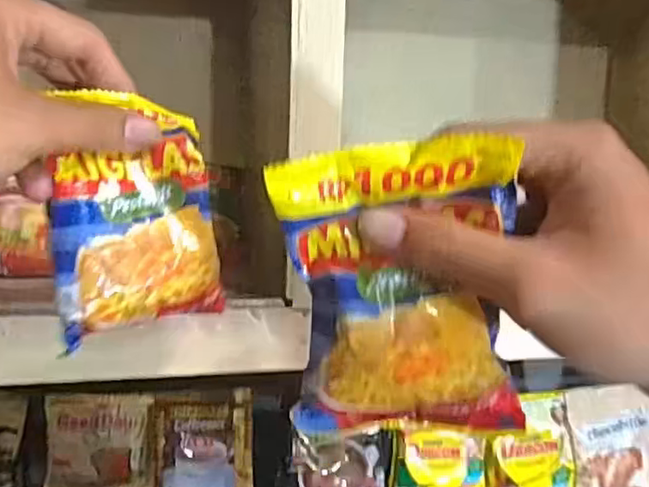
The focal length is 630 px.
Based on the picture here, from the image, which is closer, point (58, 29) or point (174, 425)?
point (58, 29)

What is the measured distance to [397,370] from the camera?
23.7 centimetres

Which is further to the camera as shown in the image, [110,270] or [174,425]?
[174,425]

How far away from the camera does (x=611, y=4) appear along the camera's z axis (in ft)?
2.222

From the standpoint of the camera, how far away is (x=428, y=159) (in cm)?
22.2

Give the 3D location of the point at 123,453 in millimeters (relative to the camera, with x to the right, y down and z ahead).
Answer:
(-162, 169, 509)

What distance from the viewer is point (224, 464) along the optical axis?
19.91 inches

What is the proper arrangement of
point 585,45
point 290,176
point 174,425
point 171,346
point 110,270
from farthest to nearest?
1. point 585,45
2. point 174,425
3. point 171,346
4. point 110,270
5. point 290,176

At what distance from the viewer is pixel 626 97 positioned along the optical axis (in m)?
0.671

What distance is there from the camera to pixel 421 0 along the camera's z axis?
64.0 centimetres

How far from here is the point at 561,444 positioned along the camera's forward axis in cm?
57.1

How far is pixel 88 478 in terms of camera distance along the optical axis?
50.7 cm

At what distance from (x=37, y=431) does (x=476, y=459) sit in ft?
1.212

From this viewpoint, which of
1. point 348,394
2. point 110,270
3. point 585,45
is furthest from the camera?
point 585,45

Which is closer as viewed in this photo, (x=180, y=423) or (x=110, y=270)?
(x=110, y=270)

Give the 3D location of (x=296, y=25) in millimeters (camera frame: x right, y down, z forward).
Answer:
(-16, -124, 360)

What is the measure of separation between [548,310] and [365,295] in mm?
66

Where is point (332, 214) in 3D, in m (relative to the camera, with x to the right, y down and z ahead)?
(0.003, -0.010, 0.231)

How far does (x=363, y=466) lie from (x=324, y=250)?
336 millimetres

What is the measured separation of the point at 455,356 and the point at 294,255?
7.0 cm

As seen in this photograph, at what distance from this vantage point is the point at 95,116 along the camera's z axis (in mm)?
270

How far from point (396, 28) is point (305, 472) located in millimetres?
438
